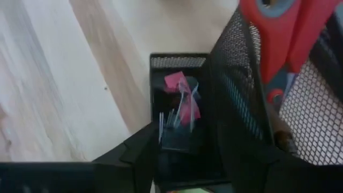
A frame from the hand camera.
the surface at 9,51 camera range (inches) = 7.0
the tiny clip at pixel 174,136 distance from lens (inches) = 6.3
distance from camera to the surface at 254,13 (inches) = 3.5
